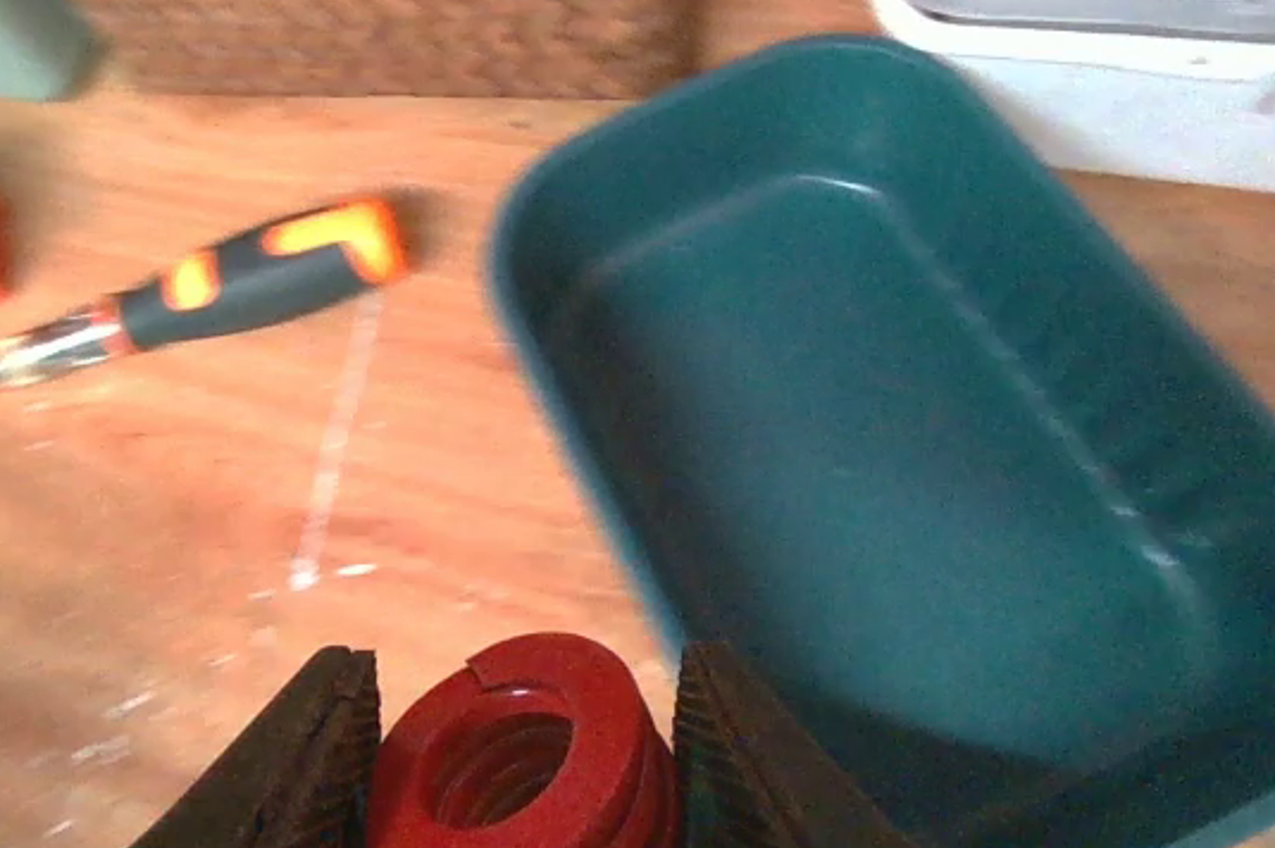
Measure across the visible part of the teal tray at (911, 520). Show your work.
Real span ≈ 24.5 cm
Edges: (598, 126), (1250, 835)
Span in pixels = √((1250 - 598)² + (835 - 126)²) = 963 px
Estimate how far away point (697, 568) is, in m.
0.301
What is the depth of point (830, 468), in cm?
30.7
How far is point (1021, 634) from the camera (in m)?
0.276
